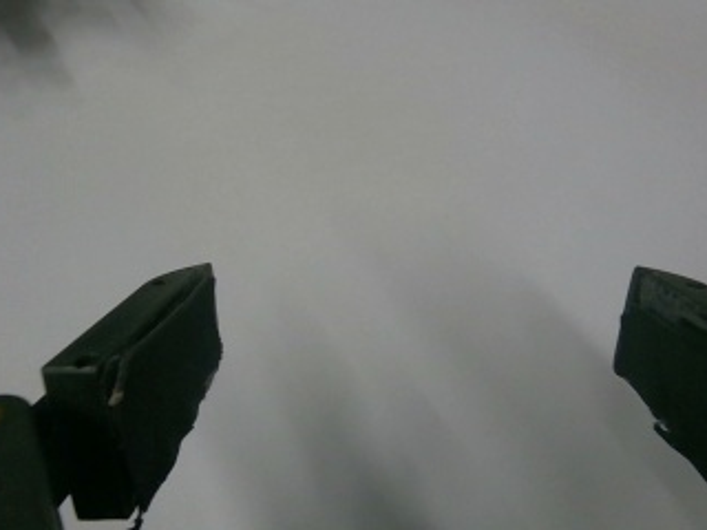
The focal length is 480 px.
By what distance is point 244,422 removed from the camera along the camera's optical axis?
0.154 m

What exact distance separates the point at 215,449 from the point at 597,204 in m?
0.171

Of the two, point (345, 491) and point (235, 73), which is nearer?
point (345, 491)

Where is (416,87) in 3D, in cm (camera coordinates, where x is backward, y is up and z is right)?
(-24.8, 9.3, 3.3)

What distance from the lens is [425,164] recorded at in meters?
0.215

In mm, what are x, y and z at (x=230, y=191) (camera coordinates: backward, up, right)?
(-215, 33, -54)

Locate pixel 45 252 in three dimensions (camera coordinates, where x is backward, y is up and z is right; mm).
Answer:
(-203, 5, -128)

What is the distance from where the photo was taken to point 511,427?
0.146 m

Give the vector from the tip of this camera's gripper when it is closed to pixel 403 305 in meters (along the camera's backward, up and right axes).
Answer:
(-0.062, -0.008, 0.006)

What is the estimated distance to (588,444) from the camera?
140 millimetres

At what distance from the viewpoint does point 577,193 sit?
198mm

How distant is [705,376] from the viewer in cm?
7.2

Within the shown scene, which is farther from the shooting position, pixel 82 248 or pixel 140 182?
pixel 140 182

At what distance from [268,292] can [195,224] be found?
5.0 centimetres

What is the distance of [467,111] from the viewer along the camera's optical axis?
0.769ft

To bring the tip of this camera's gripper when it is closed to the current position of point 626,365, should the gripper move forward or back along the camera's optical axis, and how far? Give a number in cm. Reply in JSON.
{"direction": "back", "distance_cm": 2.2}

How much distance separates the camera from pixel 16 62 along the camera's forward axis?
11.65 inches

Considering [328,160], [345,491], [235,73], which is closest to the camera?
[345,491]

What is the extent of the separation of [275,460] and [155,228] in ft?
0.370

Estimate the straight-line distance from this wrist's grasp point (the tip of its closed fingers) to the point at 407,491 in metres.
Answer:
0.065

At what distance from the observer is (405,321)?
0.170 meters

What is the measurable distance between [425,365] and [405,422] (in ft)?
0.067

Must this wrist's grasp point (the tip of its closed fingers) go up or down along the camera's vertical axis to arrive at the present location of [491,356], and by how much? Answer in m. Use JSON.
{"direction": "down", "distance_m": 0.024}

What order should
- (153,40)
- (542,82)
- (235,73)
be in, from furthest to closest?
(153,40) → (235,73) → (542,82)

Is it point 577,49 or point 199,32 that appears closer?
point 577,49

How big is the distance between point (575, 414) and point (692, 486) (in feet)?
0.114

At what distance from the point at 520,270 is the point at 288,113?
140mm
